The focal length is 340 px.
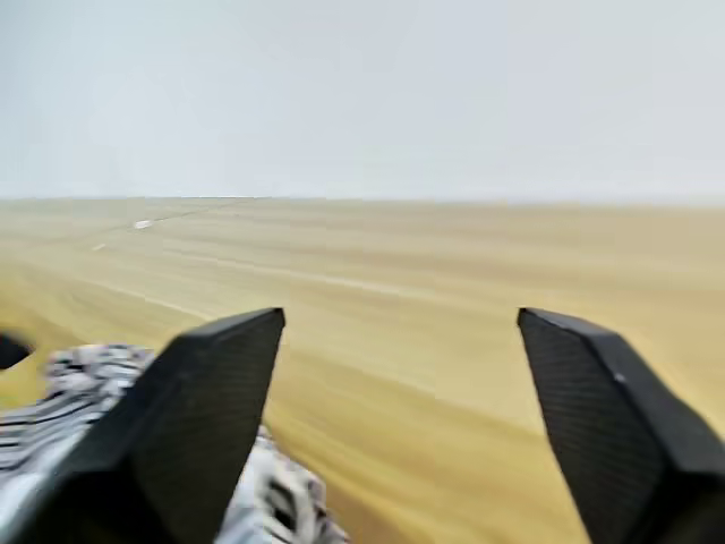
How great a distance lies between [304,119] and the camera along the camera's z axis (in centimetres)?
66.2

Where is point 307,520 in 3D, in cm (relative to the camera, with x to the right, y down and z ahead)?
(-2.4, 9.0, 13.6)

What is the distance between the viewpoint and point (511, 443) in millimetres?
177

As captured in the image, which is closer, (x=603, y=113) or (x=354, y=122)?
(x=603, y=113)

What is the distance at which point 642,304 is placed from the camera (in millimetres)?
278

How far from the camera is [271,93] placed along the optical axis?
666 mm

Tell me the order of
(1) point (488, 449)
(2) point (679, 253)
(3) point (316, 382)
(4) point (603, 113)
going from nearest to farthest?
(1) point (488, 449) < (3) point (316, 382) < (2) point (679, 253) < (4) point (603, 113)

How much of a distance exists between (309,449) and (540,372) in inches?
5.44

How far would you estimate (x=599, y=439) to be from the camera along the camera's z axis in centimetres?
6.3

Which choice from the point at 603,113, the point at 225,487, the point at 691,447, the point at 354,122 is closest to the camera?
the point at 691,447

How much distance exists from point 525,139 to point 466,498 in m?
0.535

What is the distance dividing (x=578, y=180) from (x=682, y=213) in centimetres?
13.5

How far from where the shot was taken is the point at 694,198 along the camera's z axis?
0.468 metres

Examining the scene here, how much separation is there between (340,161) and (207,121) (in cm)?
33.3

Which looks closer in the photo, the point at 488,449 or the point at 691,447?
the point at 691,447

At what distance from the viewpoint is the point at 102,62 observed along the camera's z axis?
0.801 meters

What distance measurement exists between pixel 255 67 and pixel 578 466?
78.9cm

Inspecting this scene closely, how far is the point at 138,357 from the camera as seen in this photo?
0.225m

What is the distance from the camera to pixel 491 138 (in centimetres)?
54.9

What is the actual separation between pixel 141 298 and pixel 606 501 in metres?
0.435

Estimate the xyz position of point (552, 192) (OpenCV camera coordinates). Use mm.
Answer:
(289, -155, 541)

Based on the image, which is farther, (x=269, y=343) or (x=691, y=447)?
(x=269, y=343)

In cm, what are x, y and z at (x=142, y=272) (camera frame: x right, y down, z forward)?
(-29.3, -2.4, 44.7)
